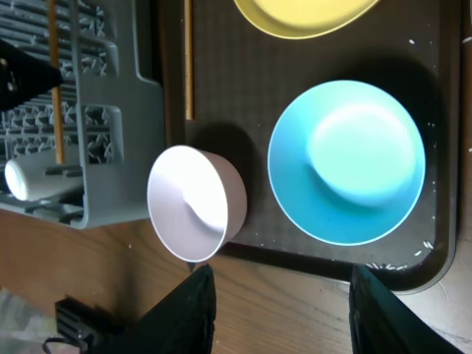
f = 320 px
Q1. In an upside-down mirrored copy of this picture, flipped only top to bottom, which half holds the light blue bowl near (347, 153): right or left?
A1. right

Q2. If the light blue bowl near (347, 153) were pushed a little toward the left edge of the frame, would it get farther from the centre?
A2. no

